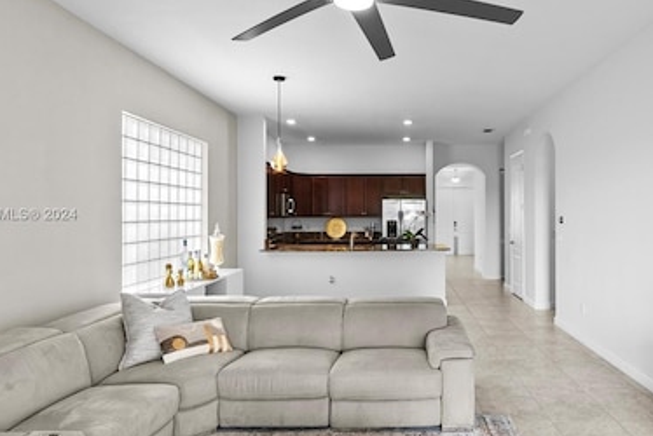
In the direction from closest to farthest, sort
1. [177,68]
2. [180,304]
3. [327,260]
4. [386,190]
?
[180,304] < [177,68] < [327,260] < [386,190]

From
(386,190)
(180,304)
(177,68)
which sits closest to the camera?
(180,304)

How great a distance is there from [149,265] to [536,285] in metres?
5.02

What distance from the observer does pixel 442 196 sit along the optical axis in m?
15.9

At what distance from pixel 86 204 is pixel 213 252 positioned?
2.04m

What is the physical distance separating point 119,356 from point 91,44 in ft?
7.63

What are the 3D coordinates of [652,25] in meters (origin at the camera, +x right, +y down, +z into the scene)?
(2.44, -1.46, 3.29)

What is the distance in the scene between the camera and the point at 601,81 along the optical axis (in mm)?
4230

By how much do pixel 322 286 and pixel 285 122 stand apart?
103 inches

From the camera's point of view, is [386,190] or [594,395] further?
[386,190]

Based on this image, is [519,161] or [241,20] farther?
[519,161]

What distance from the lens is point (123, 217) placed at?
4.65 meters

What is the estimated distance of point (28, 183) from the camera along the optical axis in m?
3.47

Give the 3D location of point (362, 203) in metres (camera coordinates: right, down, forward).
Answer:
(0.75, -0.29, 9.45)

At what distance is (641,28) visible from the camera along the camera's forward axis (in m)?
3.40

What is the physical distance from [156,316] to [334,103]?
3541 mm

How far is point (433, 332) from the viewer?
139 inches

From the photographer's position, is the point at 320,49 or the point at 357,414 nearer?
the point at 357,414

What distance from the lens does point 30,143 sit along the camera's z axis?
137 inches

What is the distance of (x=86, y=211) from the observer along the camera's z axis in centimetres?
405

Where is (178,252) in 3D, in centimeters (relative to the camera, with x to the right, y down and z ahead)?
(-158, 38, 583)

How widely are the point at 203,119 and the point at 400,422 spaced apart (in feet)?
14.3

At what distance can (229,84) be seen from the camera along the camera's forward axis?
553 cm
